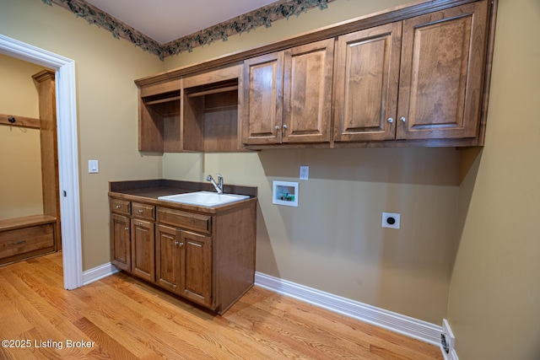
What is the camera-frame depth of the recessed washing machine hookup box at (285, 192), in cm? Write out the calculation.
Opposite edges: (272, 193), (298, 193)
True size across the view: about 24.1 cm
Size in the image = 298 - 272 = 26 px
Focal length: about 220 px
Depth = focal length * true size / size in the image = 220 * 24.1 / 26 = 203.9 cm
